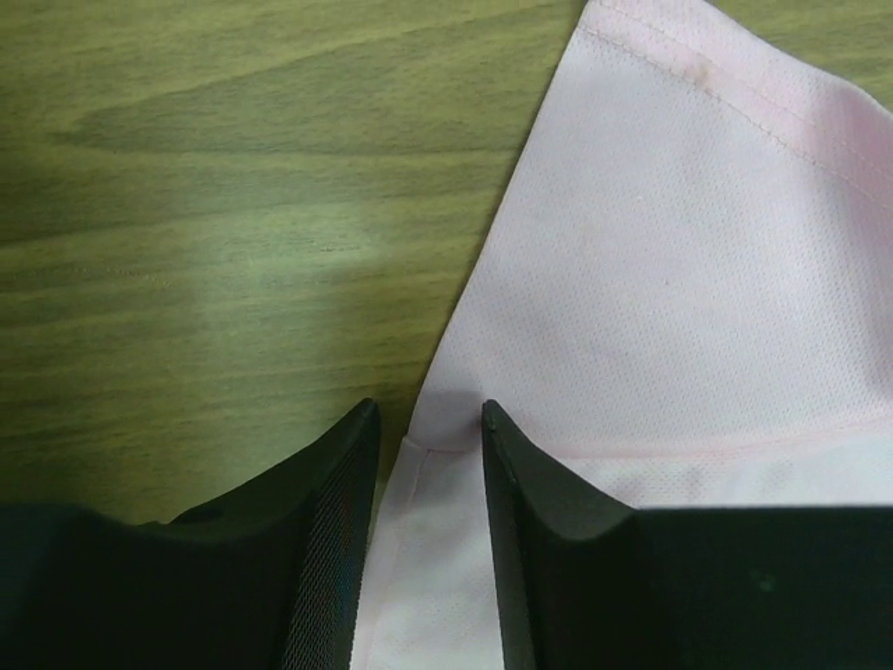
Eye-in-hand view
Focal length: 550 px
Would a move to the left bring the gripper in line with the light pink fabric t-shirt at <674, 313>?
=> no
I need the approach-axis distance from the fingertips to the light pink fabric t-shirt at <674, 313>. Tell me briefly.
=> Something like 23 mm.
